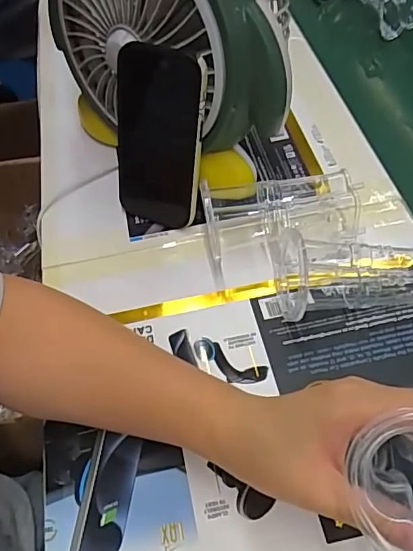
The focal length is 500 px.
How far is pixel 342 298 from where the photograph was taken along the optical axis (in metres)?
0.393

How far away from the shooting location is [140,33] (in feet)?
1.308

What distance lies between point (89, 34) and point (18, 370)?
29.8 centimetres

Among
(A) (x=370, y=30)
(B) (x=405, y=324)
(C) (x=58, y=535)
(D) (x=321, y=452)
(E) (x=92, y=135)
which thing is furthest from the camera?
(A) (x=370, y=30)

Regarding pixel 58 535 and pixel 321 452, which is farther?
pixel 58 535

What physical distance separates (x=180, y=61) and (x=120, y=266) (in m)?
0.178

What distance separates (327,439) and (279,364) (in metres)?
0.135

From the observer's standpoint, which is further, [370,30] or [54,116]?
[370,30]

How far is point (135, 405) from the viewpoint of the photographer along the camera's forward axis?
0.311m

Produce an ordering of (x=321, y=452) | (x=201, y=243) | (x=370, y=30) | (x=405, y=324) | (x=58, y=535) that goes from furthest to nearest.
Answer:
(x=370, y=30), (x=201, y=243), (x=405, y=324), (x=58, y=535), (x=321, y=452)

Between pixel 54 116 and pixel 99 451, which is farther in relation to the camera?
pixel 54 116

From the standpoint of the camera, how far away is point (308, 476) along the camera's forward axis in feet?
0.827

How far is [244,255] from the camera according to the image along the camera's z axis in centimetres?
42.7

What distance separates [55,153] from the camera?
0.528m

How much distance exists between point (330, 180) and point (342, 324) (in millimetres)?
121

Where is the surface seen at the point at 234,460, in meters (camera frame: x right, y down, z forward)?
(0.015, 0.103, 0.280)

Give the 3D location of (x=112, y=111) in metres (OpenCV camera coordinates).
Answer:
(-0.094, -0.164, 0.494)

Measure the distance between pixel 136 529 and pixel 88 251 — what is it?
23.6cm

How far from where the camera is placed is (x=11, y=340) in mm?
323

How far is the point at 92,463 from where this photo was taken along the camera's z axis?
0.345 metres

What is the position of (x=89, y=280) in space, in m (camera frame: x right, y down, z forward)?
(-0.103, 0.004, 0.436)

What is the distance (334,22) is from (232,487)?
66.4cm

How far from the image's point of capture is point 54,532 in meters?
0.321
